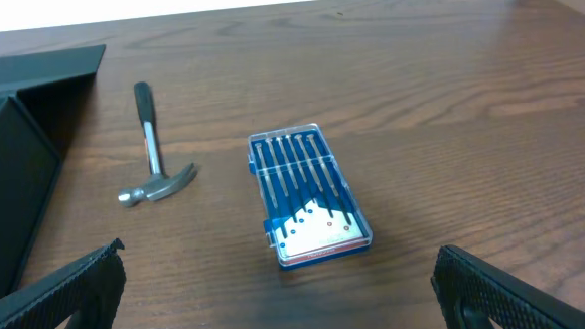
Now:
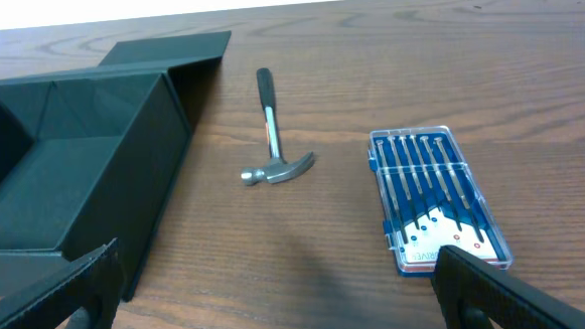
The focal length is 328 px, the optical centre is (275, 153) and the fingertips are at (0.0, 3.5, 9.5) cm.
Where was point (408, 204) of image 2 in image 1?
[285, 201]
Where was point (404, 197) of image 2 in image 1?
[282, 195]
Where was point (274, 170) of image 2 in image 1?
[154, 187]
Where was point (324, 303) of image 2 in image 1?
[212, 313]
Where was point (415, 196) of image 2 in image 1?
[292, 192]
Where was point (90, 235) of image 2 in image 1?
out of view
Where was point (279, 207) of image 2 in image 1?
[162, 225]
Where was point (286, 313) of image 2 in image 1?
out of view
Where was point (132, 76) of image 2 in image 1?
out of view
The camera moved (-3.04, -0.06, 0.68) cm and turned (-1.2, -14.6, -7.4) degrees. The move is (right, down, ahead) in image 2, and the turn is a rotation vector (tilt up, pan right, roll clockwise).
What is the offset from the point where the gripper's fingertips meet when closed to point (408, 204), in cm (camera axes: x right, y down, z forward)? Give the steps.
In image 1: (285, 201)
Lens distortion: small
With the camera's turn undone = (285, 201) rotated by (1.2, 14.6, 7.4) degrees = (365, 202)
Shift in x = 365 − 408 = -43 px
Pixels from centre = 365 − 275 = 90 px
Depth = (focal length × move right − pixels from centre × move ahead) / shift = (328 × (-3.04) − 90 × 0.68) / (-43) = (-997.12 − 61.2) / (-43) = -1058.32 / (-43) = 24.6 cm
Right of the camera = (x − centre x) × depth / focal length = (408 − 275) × 24.6 / 328 = 10.0 cm
Down from the camera = (y − centre y) × depth / focal length = (204 − 153) × 24.6 / 328 = 3.8 cm
From the fingertips = (right, down, depth) − fingertips = (10.0, 3.8, 24.6) − (0.0, 3.5, 9.5) = (10.0, 0.3, 15.1) cm
If I closed now, would that point be between the fingertips? no
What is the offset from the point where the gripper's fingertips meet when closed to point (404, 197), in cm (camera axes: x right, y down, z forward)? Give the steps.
In image 1: (282, 195)
Lens distortion: small
With the camera's turn undone = (282, 195) rotated by (1.2, 14.6, 7.4) degrees = (362, 196)
Shift in x = 362 − 404 = -42 px
Pixels from centre = 362 − 275 = 87 px
Depth = (focal length × move right − pixels from centre × move ahead) / shift = (328 × (-3.04) − 87 × 0.68) / (-42) = (-997.12 − 59.16) / (-42) = -1056.28 / (-42) = 25.1 cm
Right of the camera = (x − centre x) × depth / focal length = (404 − 275) × 25.1 / 328 = 9.9 cm
Down from the camera = (y − centre y) × depth / focal length = (197 − 153) × 25.1 / 328 = 3.4 cm
From the fingertips = (right, down, depth) − fingertips = (9.9, 3.4, 25.1) − (0.0, 3.5, 9.5) = (9.9, -0.1, 15.6) cm
If I closed now, would that point be between the fingertips? no
